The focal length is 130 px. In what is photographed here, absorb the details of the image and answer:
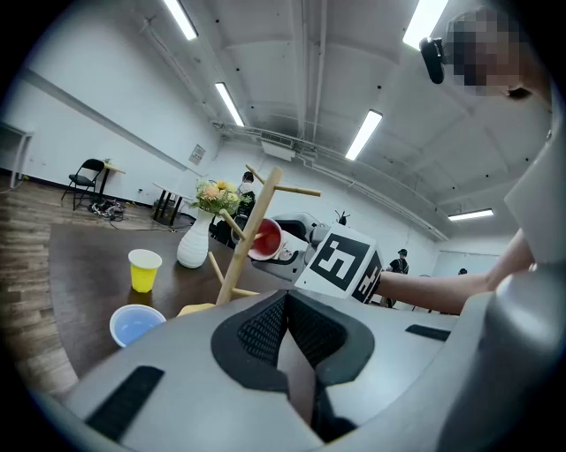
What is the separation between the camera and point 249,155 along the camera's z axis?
3762mm

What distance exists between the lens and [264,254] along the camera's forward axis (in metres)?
0.231

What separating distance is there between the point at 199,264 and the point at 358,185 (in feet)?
11.496

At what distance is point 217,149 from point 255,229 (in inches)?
193.87

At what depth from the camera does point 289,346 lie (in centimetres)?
24.5

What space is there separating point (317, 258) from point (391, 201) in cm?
365.3

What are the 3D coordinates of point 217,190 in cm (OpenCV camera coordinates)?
(-20.8, -10.6, 38.7)

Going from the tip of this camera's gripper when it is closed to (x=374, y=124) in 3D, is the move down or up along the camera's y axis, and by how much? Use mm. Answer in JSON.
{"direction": "up", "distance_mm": 1388}

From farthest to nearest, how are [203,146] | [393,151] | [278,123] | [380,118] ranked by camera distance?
1. [203,146]
2. [278,123]
3. [393,151]
4. [380,118]

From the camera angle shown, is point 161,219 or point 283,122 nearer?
point 161,219

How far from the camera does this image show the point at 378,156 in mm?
2706

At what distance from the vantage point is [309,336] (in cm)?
7.7

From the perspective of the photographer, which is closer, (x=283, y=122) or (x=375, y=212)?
(x=283, y=122)

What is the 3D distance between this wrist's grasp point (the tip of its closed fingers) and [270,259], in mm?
121

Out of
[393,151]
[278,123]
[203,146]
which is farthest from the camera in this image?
[203,146]

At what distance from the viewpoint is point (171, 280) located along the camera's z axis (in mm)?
280

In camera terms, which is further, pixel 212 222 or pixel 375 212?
pixel 375 212

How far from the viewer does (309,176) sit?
3524mm

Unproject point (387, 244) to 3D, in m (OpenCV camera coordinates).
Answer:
(2.822, 0.544, 3.077)

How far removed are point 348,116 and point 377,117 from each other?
117.2cm

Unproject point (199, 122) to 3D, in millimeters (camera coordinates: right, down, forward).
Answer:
(-2271, -2758, 2726)

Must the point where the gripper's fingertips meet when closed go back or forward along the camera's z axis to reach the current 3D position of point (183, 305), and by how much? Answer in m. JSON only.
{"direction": "forward", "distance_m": 0.121}

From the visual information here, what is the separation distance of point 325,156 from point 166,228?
415.3 centimetres

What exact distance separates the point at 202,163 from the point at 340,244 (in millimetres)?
4702

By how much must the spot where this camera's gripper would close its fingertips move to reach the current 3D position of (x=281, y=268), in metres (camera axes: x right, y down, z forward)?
(-0.011, 0.016, 0.091)

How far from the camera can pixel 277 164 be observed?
366.7 centimetres

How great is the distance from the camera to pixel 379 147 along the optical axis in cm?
245.6
